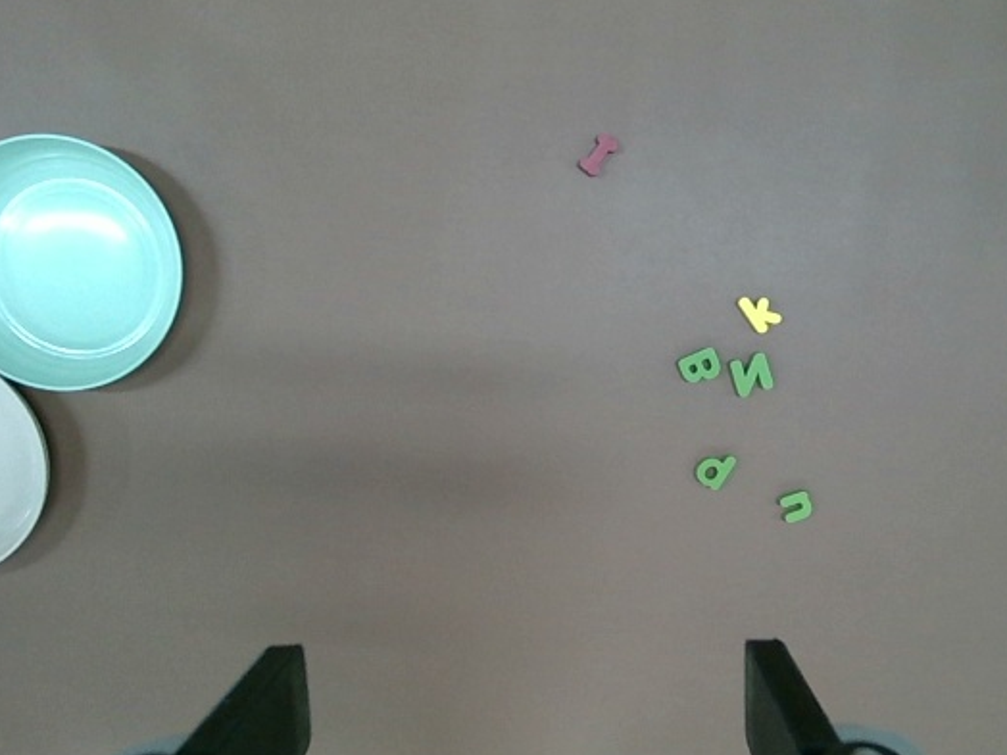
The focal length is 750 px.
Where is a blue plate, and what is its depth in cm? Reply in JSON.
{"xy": [70, 267], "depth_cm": 59.9}
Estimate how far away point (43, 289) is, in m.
0.60
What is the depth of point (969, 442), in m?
0.62
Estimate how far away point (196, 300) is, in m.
0.61
